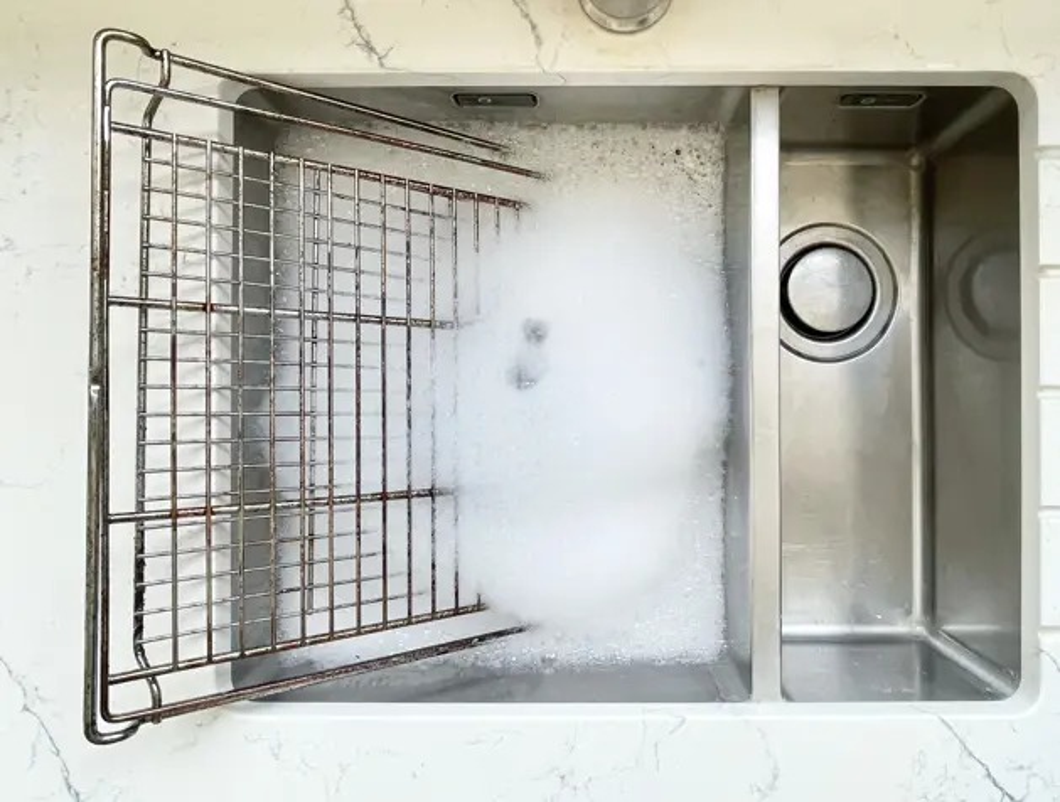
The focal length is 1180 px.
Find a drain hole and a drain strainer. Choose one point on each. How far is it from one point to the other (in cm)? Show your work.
Drain hole: pixel (826, 292), depth ≈ 96.7 cm
Drain strainer: pixel (833, 294), depth ≈ 96.7 cm
Gap across the image ≈ 0.6 cm
Depth gap = 96.7 − 96.7 = 0.0 cm
Total distance = √(gap across the image² + depth gap²) = √(0.6² + 0.0²) = 0.6 cm
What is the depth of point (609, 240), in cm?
91.6
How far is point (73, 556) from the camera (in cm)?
77.2
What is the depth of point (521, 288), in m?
0.905
